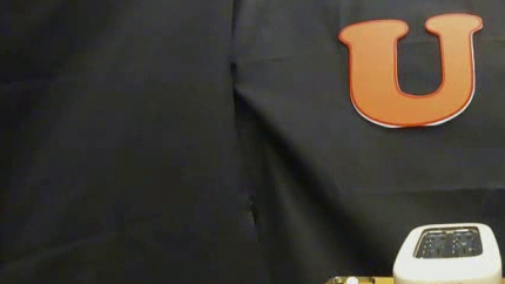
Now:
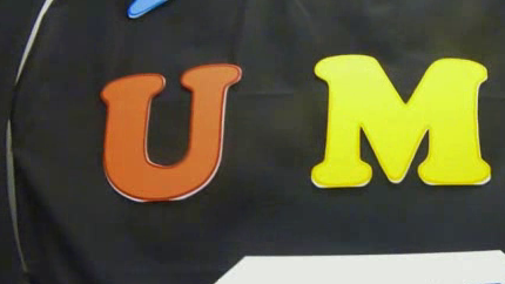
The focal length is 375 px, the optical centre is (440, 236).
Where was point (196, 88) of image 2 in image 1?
[442, 32]
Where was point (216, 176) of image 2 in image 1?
[470, 105]
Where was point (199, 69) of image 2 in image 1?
[441, 17]
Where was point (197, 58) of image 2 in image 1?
[435, 8]
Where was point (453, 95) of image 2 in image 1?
out of view
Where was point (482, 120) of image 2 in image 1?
out of view
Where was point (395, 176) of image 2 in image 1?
out of view
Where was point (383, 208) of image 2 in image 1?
out of view
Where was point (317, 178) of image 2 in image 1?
out of view
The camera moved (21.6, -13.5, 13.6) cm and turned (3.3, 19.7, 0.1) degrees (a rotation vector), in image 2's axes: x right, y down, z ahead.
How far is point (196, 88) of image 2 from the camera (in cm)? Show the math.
Match in image 1: (442, 32)
Lens distortion: too large to triangulate
Depth ≈ 53.3 cm
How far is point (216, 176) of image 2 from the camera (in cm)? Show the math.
Match in image 1: (470, 105)
Lens distortion: too large to triangulate
Depth ≈ 57.8 cm
